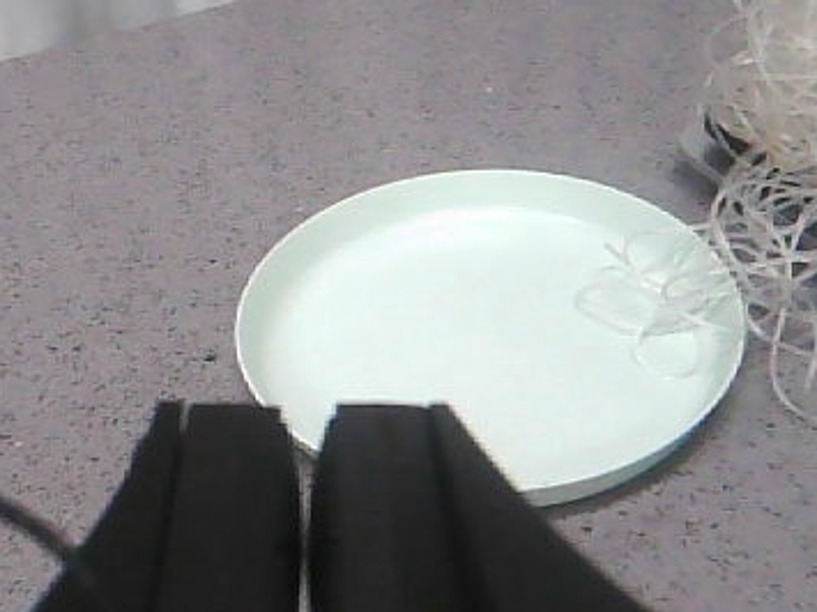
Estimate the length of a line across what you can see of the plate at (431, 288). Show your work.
Actual size ≈ 18.2 cm
Opposite edges: (257, 269), (729, 381)
Size in pixels = √((729 - 257)² + (381 - 269)²) = 485 px
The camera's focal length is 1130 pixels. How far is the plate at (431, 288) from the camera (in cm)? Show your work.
Depth = focal length · actual size / size in pixels = 1130 · 18.2 / 485 = 42.4 cm
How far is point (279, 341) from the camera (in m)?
0.438
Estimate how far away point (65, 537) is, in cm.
37.7
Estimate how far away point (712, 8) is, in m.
0.646
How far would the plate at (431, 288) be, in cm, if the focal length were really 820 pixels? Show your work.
Depth = focal length · actual size / size in pixels = 820 · 18.2 / 485 = 30.8 cm
